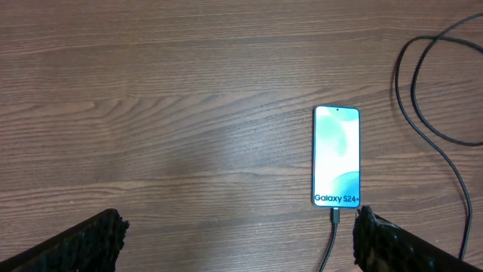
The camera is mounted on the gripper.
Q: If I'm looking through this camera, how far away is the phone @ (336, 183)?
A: 377 millimetres
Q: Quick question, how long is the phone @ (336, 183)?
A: 157 millimetres
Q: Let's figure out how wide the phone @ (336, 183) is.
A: 75 millimetres
